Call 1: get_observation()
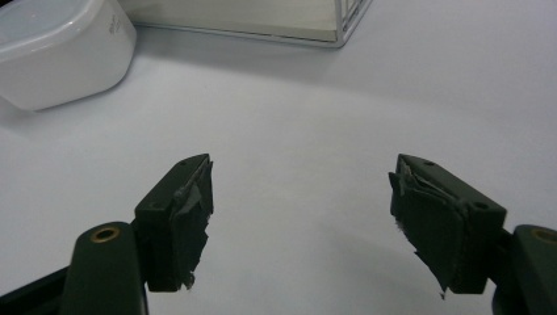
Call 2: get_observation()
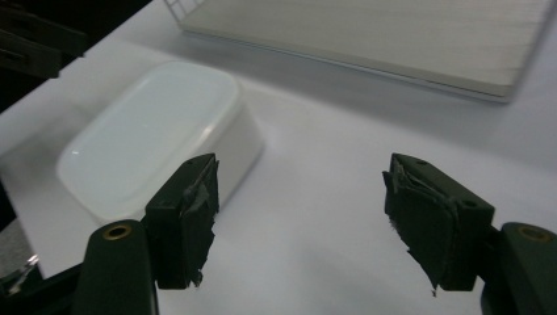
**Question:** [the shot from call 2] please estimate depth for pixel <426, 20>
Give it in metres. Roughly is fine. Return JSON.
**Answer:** {"value_m": 0.24}

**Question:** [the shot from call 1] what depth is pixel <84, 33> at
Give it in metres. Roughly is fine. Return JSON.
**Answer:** {"value_m": 0.24}

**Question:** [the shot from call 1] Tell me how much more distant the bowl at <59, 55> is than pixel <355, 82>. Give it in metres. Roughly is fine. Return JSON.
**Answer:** {"value_m": 0.03}

